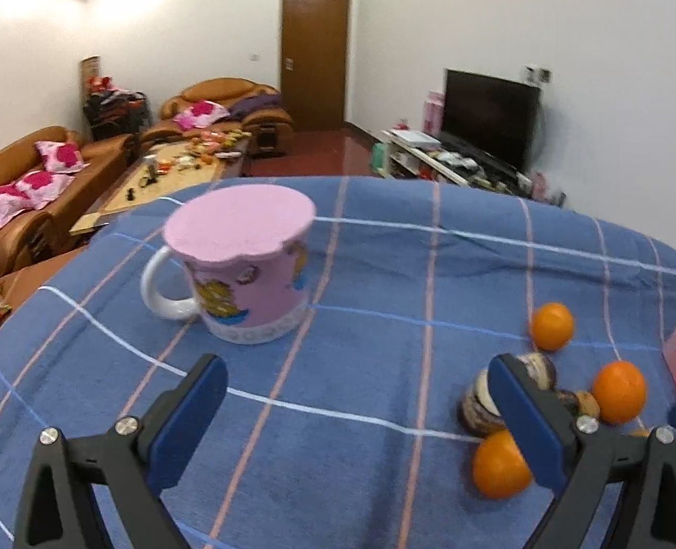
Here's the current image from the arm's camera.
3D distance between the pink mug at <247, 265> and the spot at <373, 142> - 368 centimeters
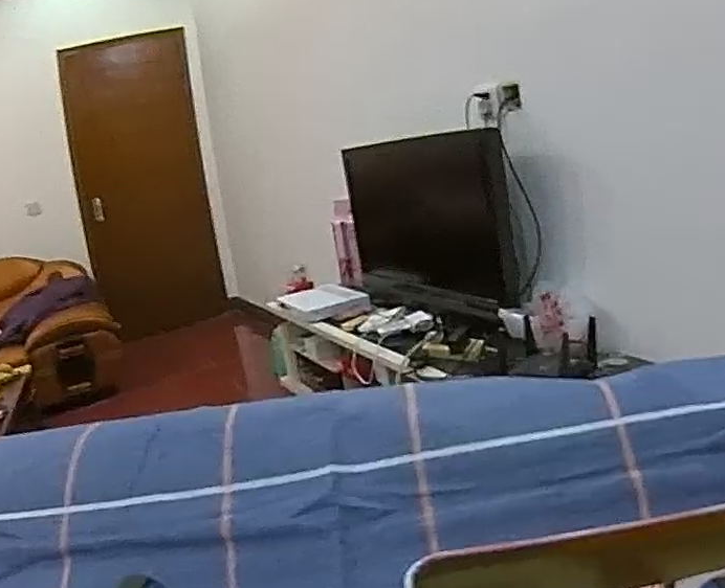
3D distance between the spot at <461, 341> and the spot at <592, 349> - 35 centimeters
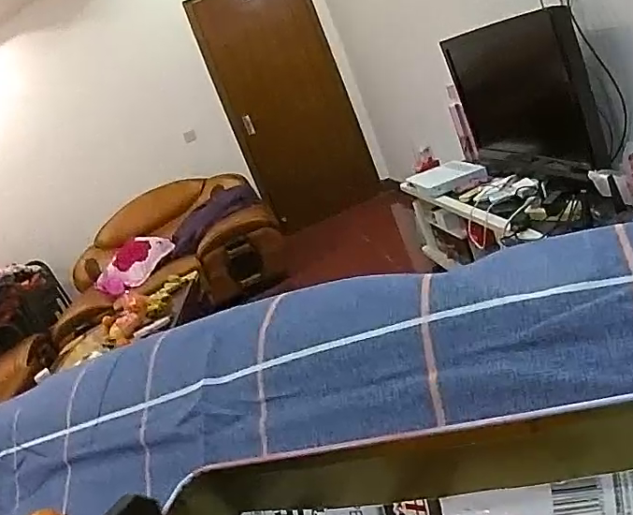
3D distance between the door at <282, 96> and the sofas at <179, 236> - 142 centimeters
